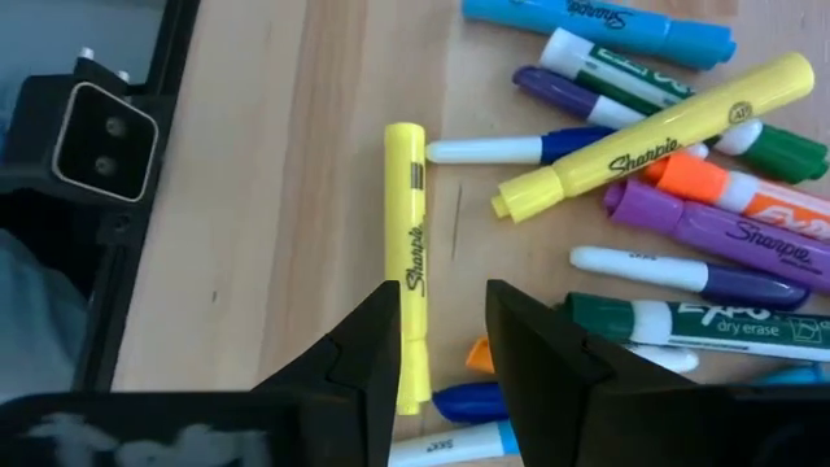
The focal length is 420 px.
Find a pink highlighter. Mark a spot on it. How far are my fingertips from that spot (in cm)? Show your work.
Where the fingertips would meet: pixel (453, 301), depth ~ 10.9 cm
Pink highlighter: pixel (765, 247), depth ~ 15.8 cm
Forward = object depth - fingertip depth = 15.8 - 10.9 = 4.9 cm
Right of the fingertips ~ 12.3 cm
Down from the fingertips ~ -1.2 cm
Total distance = sqrt(forward**2 + right**2 + down**2) = sqrt(4.9**2 + 12.3**2 + (-1.2)**2) = 13.3 cm
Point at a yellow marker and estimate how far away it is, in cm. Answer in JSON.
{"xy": [776, 83], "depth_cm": 15.0}
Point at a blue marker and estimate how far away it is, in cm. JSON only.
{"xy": [483, 441], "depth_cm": 16.0}
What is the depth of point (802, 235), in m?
0.16
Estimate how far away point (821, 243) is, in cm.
15.6
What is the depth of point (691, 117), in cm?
15.7
